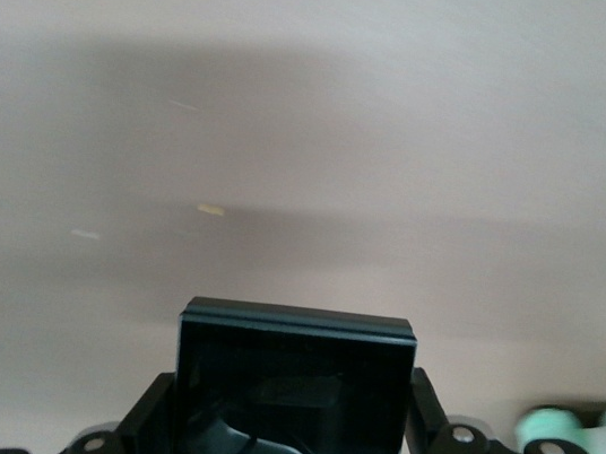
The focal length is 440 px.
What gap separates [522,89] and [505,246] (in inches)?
3.84

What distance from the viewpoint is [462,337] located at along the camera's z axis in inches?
11.87

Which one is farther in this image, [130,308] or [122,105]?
[130,308]

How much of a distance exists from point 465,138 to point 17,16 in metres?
0.25

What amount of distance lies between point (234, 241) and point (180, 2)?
13.7 centimetres

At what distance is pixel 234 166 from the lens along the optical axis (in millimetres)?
260

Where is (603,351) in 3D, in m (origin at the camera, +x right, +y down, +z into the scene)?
(0.216, 0.090, 0.304)

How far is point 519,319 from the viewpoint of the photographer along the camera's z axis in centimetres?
29.5

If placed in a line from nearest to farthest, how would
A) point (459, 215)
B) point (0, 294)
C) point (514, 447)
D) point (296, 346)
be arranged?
point (296, 346) < point (459, 215) < point (0, 294) < point (514, 447)

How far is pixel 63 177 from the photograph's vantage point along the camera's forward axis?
26.5 centimetres

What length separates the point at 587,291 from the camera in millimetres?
287

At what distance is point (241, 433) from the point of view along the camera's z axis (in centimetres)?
14.1

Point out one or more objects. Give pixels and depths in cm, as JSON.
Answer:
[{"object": "green plush toy", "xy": [589, 437], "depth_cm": 29.5}, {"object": "black phone", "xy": [291, 391], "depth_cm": 14.0}]

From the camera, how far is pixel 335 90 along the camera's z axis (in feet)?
0.80

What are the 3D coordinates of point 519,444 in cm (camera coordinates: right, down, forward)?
(16.8, 16.9, 33.0)

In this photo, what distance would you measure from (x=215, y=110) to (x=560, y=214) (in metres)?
0.22

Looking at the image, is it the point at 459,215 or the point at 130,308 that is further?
the point at 130,308

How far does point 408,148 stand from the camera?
25.5 centimetres
